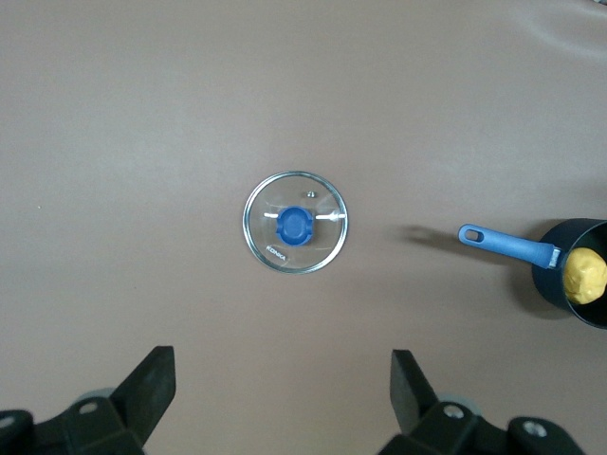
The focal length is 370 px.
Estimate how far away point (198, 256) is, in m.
0.621
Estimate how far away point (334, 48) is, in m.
0.589
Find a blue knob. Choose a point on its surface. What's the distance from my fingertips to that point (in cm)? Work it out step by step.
Where the fingertips would meet: at (283, 370), depth ≈ 16.4 cm
Blue knob: at (294, 222), depth ≈ 55.9 cm
Forward = object depth − fingertip depth = 55.9 − 16.4 = 39.5 cm
Right of the fingertips ≈ -0.8 cm
Down from the fingertips ≈ -7.6 cm
Total distance = √(forward² + right² + down²) = √(39.5² + (-0.8)² + (-7.6)²) = 40.2 cm
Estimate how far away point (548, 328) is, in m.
0.642
